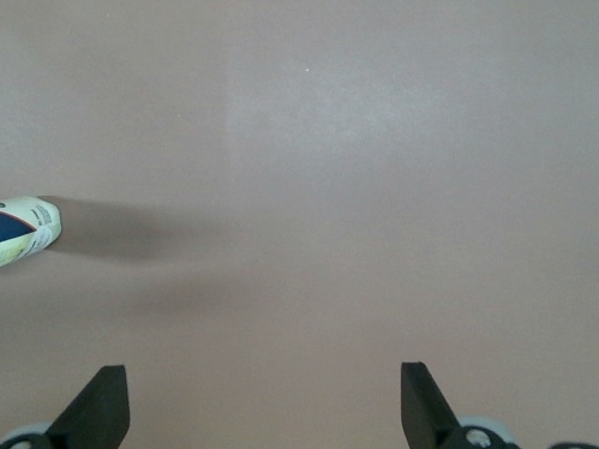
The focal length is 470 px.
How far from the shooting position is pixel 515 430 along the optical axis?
0.722 m

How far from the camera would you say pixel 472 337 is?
2.278 ft

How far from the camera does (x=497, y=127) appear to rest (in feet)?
2.135

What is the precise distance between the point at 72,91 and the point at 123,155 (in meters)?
0.106

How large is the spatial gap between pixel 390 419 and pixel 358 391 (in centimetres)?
6.7

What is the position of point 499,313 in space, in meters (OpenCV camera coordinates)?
(0.296, 0.132, 0.692)

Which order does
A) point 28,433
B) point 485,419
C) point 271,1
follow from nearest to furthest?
point 28,433 → point 271,1 → point 485,419

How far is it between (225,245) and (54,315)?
10.12 inches

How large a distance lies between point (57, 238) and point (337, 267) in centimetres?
38.8

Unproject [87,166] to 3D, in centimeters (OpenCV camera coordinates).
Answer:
(-28.7, -7.9, 62.0)

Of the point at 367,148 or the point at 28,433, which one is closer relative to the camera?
the point at 28,433

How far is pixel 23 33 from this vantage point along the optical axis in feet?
1.931

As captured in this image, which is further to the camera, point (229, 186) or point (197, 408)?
point (197, 408)

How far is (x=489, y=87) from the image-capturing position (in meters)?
0.641

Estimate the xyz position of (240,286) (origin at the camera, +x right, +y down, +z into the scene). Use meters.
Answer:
(-0.083, 0.086, 0.659)

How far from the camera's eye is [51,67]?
59.7 centimetres

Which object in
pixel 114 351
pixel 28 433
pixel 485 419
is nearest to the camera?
pixel 28 433

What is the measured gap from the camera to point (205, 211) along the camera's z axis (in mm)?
640

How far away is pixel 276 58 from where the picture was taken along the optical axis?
0.616 m

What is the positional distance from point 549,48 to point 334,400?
590 millimetres

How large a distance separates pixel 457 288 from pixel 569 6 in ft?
1.399

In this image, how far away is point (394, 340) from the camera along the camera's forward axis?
686 mm
